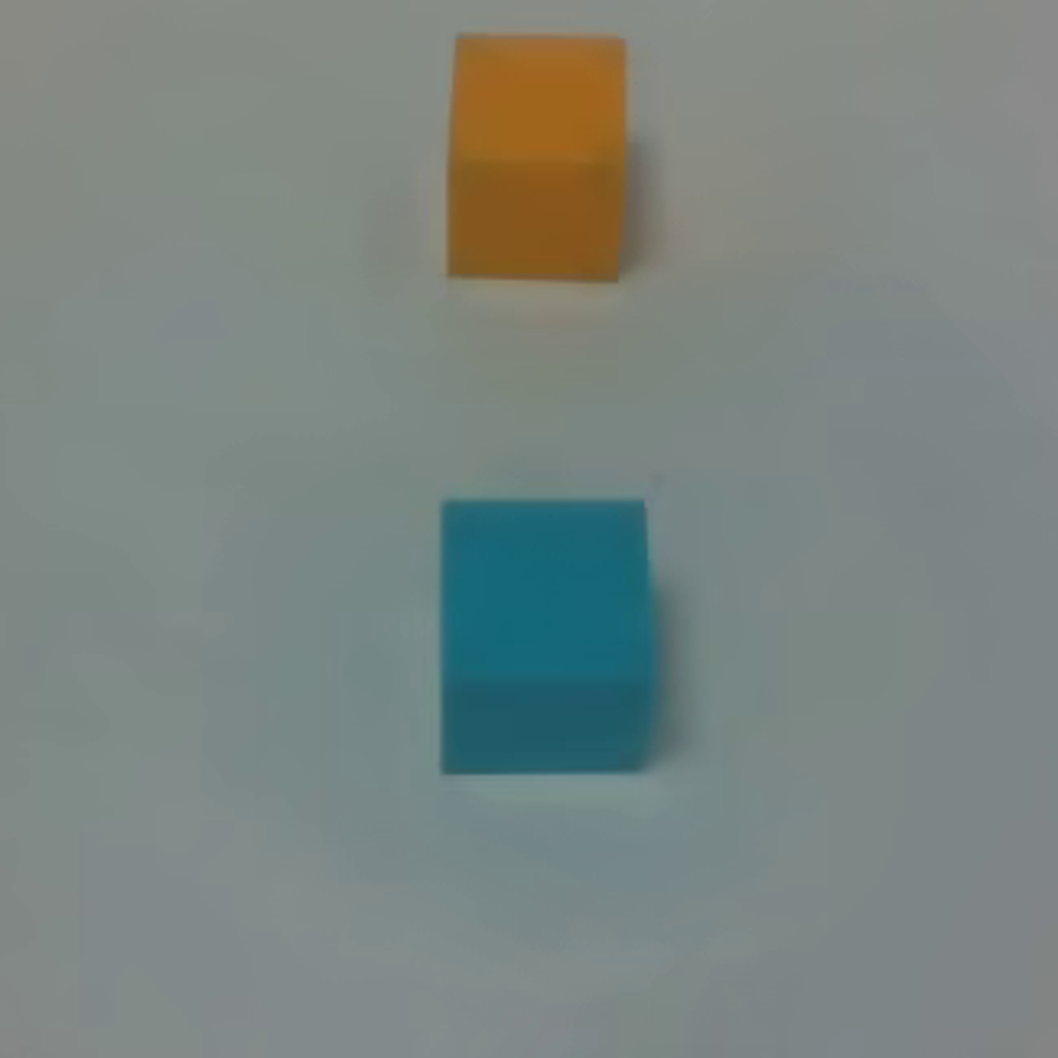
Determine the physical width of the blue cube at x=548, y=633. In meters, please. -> About 0.040 metres
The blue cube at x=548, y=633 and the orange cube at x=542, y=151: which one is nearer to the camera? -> The blue cube
